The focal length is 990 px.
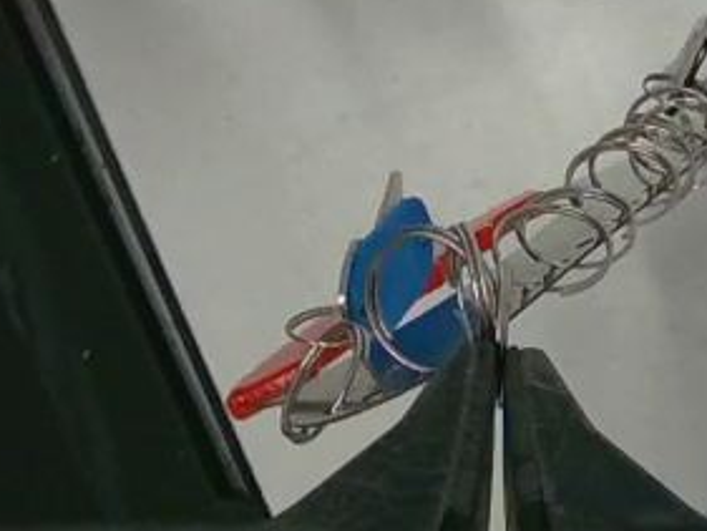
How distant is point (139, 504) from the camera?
1.568ft

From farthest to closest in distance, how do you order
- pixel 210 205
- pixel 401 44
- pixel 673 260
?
pixel 210 205 > pixel 401 44 > pixel 673 260

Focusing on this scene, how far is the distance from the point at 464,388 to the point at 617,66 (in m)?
0.245

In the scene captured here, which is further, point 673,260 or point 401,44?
point 401,44

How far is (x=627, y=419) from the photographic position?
1.189ft

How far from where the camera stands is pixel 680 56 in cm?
32.7

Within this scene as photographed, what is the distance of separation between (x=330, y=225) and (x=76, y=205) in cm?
12.6

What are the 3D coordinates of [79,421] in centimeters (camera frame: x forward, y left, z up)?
(48.4, 12.4, -7.2)

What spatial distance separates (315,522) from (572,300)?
29.3cm

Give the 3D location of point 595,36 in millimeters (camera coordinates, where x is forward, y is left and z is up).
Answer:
(340, -85, 81)

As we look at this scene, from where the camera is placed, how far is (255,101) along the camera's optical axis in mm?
408

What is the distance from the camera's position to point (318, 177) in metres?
0.402

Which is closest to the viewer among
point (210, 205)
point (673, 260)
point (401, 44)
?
point (673, 260)

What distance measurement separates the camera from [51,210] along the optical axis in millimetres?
467

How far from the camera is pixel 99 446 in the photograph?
1.580 feet

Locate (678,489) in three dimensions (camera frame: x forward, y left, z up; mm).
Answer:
(359, -121, -84)

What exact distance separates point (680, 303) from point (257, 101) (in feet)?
0.606

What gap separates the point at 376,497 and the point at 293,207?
0.325 meters

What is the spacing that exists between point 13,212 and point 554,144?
256 millimetres

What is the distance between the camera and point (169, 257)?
444 mm

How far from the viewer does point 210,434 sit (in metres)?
0.458

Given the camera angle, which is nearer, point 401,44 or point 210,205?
point 401,44
